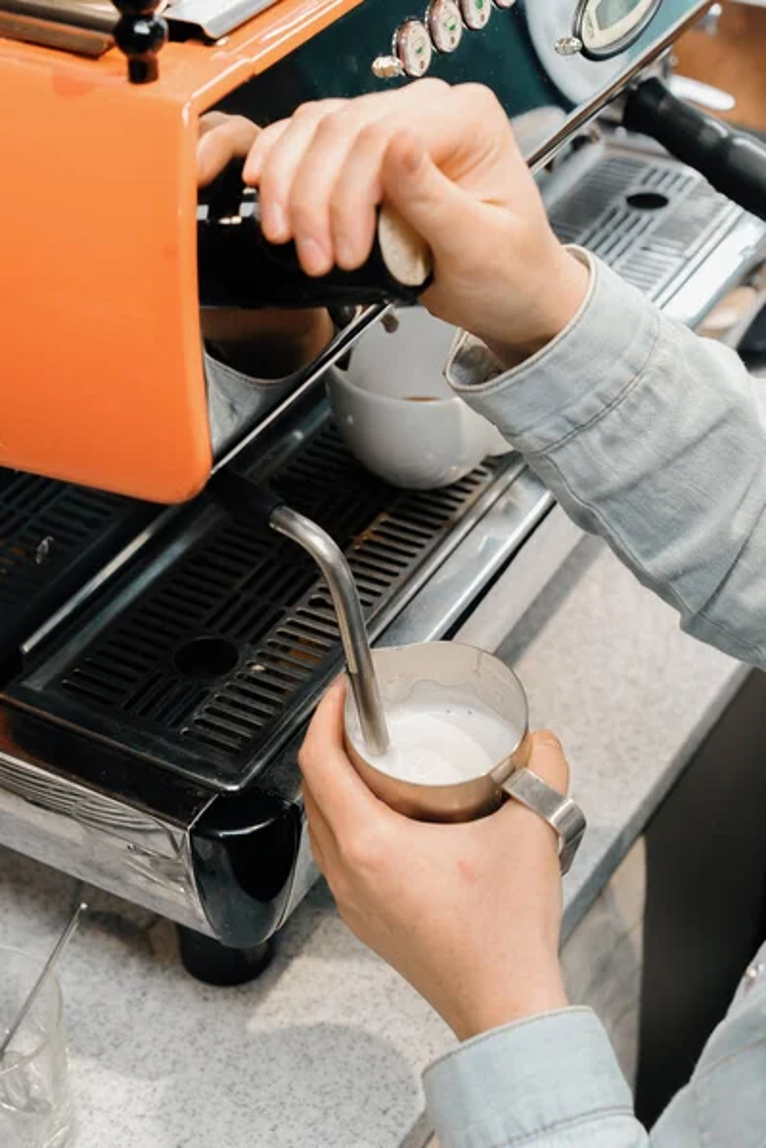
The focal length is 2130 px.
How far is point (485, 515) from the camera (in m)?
1.133
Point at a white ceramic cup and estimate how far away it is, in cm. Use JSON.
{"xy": [408, 406], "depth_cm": 110.2}
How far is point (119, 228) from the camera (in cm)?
74.4
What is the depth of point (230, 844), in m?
0.917
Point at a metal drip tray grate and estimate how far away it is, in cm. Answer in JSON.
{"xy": [246, 618], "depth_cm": 105.0}
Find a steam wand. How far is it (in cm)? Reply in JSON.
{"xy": [336, 584], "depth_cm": 86.8}
